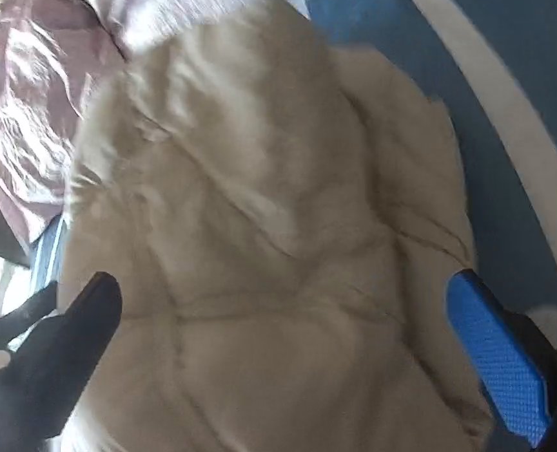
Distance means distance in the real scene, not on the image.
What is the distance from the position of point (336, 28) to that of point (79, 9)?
0.392m

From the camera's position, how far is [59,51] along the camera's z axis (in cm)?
47.9

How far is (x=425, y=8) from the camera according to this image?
0.296m

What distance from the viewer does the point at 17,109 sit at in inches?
21.39

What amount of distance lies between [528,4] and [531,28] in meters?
0.027

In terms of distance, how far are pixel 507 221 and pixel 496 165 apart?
38 mm

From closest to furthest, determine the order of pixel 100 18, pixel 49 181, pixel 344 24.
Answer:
pixel 344 24
pixel 100 18
pixel 49 181

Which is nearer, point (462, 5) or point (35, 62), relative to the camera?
point (462, 5)

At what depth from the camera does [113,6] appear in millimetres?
425

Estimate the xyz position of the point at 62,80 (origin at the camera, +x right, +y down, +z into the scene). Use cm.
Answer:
(-32.5, -20.6, 49.8)

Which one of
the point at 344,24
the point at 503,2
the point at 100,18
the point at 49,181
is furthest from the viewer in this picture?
the point at 49,181

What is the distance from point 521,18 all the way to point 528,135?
10.4 cm

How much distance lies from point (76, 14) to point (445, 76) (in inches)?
20.44

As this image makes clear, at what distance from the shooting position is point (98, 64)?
51.9 cm

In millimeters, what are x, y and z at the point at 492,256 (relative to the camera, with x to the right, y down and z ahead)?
(121, 21, 203)

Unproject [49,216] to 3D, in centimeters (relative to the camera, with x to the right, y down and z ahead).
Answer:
(-45.0, -0.6, 69.0)

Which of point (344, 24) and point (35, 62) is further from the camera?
point (35, 62)

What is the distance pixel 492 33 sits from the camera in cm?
24.1

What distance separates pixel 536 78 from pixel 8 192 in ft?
2.844

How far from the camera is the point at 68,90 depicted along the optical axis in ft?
1.668

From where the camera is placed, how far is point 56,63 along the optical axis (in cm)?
48.2

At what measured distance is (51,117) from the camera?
1.770ft
